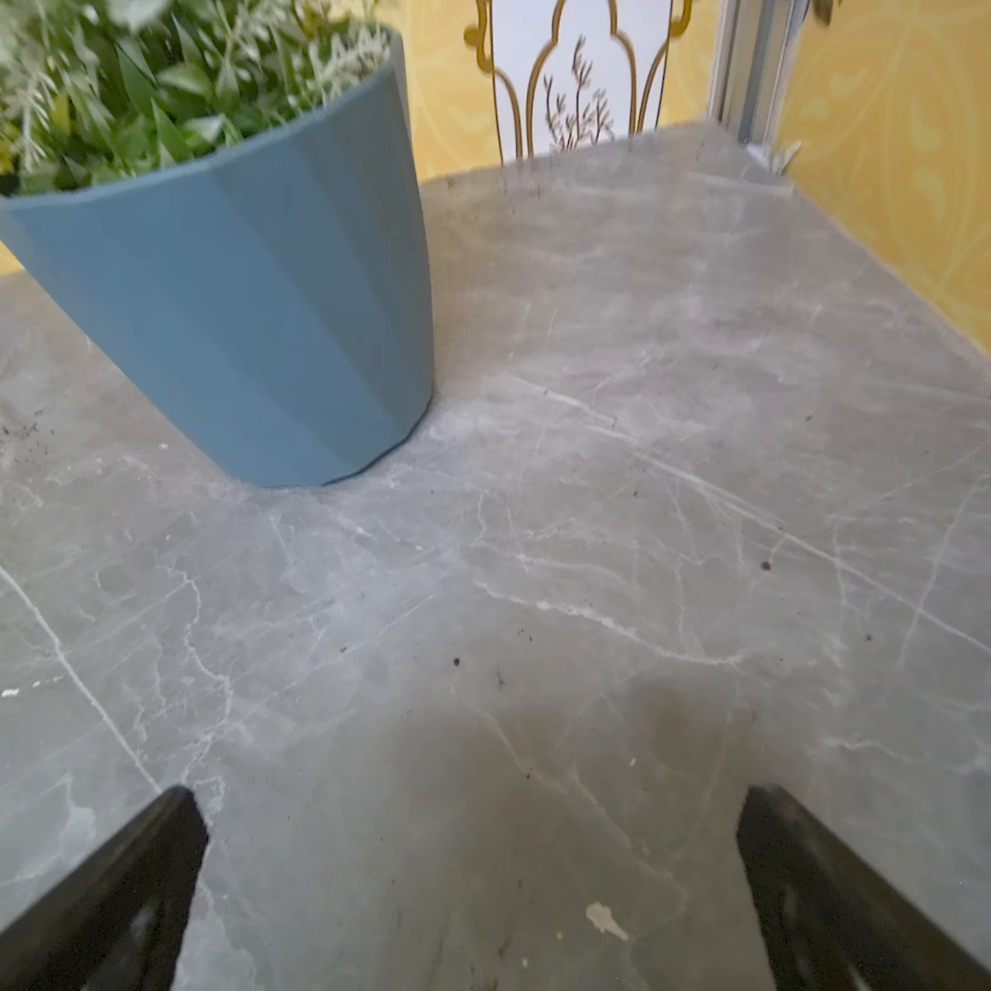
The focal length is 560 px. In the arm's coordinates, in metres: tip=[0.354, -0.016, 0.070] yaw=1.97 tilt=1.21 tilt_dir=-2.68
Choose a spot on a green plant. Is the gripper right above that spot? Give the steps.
Green plant: pixel (234, 315)
Spot straight below the gripper: (503, 894)
Offset right in the picture ~ -0.064 m
Offset up in the picture ~ 0.120 m
Picture right, in the arm's axes = (cos(yaw), sin(yaw)) = (cos(1.97), sin(1.97)) = (-0.389, 0.921)
Picture up, in the arm's axes = (-sin(yaw), cos(yaw)) = (-0.921, -0.389)
Move = offset right * picture right + offset up * picture up = -0.064 * (-0.389, 0.921) + 0.120 * (-0.921, -0.389) = (-0.086, -0.106) m
New position = tip + move = (0.354, -0.016) + (-0.086, -0.106) = (0.268, -0.122) m
Distance to move = sqrt((-0.086)**2 + (-0.106)**2) = 0.136 m
Lined up (within 0.02 m)? 0.136 >= 0.02, so no
